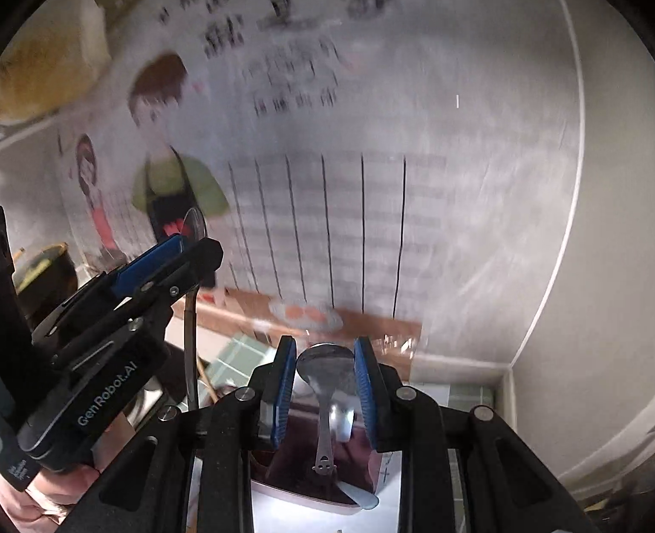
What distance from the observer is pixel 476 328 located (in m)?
0.28

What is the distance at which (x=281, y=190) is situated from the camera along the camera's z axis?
0.29 meters

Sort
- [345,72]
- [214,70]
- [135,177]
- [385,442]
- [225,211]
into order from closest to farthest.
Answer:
[385,442], [345,72], [214,70], [225,211], [135,177]

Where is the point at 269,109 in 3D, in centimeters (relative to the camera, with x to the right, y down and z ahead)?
(-6.1, -16.9, 23.9)

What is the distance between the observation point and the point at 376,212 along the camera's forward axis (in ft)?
0.86

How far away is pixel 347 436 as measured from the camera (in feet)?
0.67

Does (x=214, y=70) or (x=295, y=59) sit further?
(x=214, y=70)

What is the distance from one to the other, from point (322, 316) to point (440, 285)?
0.550 ft

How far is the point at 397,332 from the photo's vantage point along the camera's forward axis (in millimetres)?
329

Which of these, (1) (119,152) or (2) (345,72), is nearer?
(2) (345,72)

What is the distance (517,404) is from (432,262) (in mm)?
221

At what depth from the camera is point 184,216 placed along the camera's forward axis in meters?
0.37

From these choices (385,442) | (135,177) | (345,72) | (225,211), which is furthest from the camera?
(135,177)

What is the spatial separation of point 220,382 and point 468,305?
1.225 ft

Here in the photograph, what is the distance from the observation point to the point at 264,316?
16.16 inches

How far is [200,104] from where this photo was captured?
0.845 ft

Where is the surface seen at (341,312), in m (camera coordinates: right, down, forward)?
(0.018, 0.061, 0.347)

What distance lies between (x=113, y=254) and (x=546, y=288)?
91.8 cm

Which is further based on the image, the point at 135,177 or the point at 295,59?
the point at 135,177

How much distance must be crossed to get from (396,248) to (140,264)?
0.774 ft

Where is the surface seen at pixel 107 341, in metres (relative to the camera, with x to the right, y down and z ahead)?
(-0.077, 0.025, 0.064)

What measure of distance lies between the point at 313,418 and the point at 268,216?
0.767 ft

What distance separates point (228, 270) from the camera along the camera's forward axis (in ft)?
1.27
